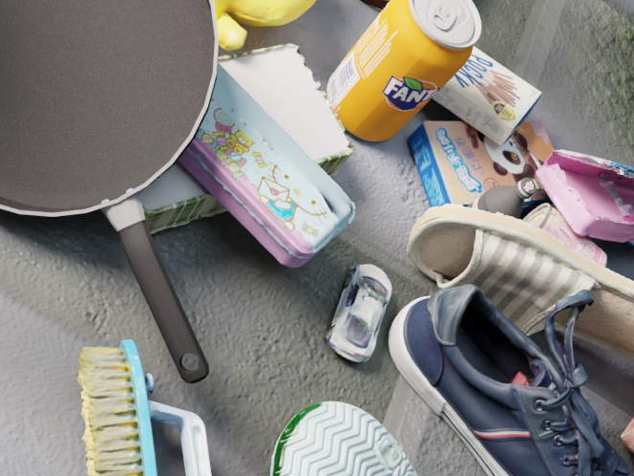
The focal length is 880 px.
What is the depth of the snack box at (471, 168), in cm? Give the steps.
Opposite edges: (408, 147), (553, 148)
True size ≈ 13.8 cm
Size in the image = √((553 - 408)² + (148 - 147)²) = 145 px
Depth = focal length · true size / size in the image = 880 · 13.8 / 145 = 83.8 cm
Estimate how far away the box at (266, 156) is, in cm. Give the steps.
Opposite edges: (213, 88), (347, 226)
True size ≈ 14.0 cm
Size in the image = √((347 - 213)² + (226 - 88)²) = 192 px
Depth = focal length · true size / size in the image = 880 · 14.0 / 192 = 64.2 cm
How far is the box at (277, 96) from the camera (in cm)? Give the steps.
Opposite edges: (138, 198), (340, 125)
True size ≈ 16.9 cm
Size in the image = √((340 - 138)² + (198 - 125)²) = 215 px
Depth = focal length · true size / size in the image = 880 · 16.9 / 215 = 69.2 cm
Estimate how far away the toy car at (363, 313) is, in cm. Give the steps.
Opposite edges: (376, 266), (344, 359)
True size ≈ 7.9 cm
Size in the image = √((376 - 344)² + (359 - 266)²) = 98 px
Depth = focal length · true size / size in the image = 880 · 7.9 / 98 = 70.9 cm
